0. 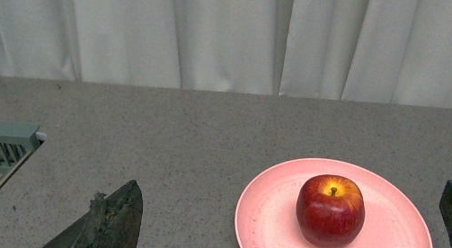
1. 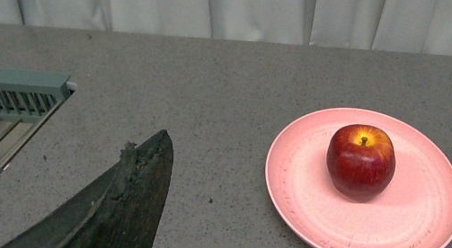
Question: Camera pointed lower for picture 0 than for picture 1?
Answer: No

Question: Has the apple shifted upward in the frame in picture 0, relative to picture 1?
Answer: No

